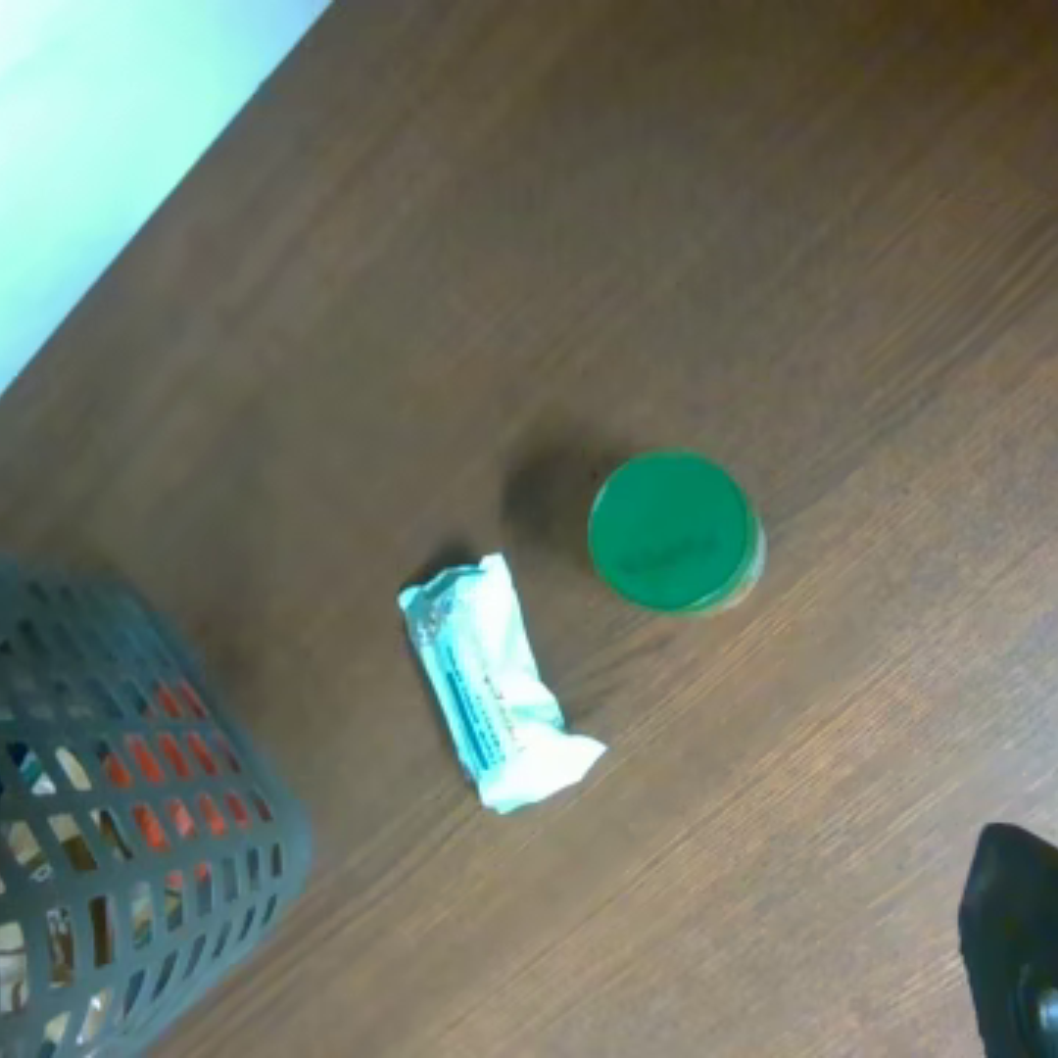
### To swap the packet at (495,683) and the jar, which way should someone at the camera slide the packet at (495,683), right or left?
Right.

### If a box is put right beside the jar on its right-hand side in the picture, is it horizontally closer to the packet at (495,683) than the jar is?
No.

